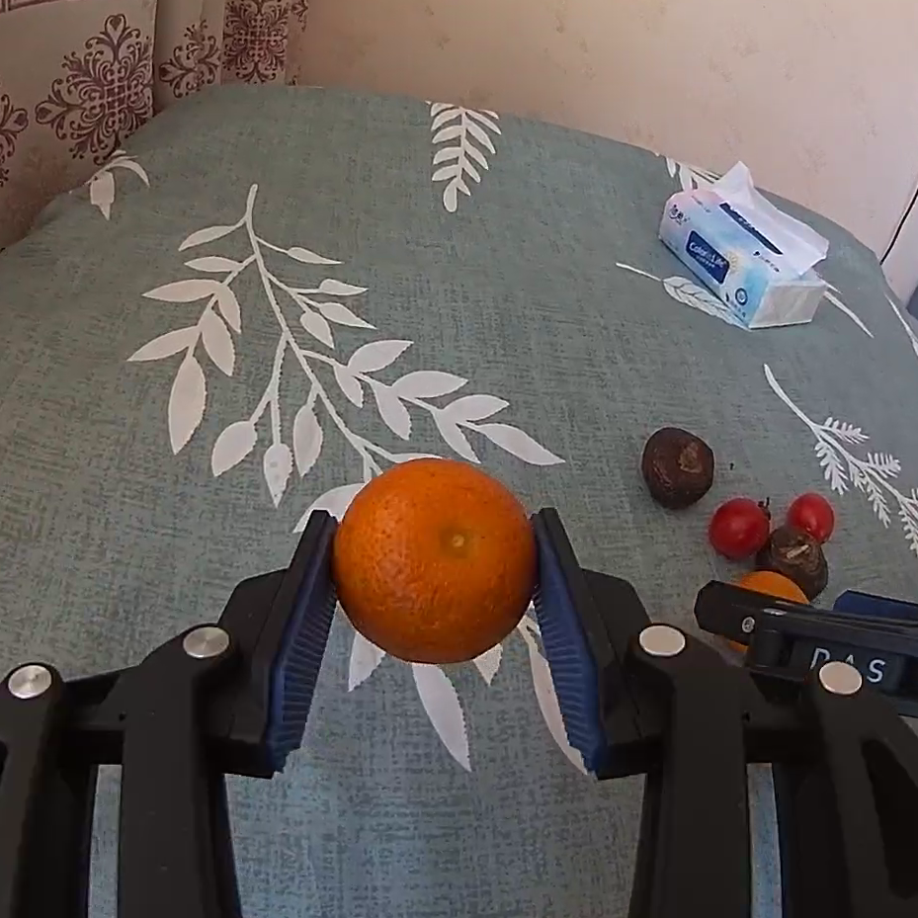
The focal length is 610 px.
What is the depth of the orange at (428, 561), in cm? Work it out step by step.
Physical size ≈ 3.6 cm
Opposite edges: (332, 561), (535, 561)
Size in pixels = 535 - 332 = 203 px
Depth = focal length × physical size / size in pixels = 610 × 3.6 / 203 = 10.8 cm
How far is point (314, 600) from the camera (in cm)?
9.3
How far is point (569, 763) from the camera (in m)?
0.17
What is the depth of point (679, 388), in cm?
33.6
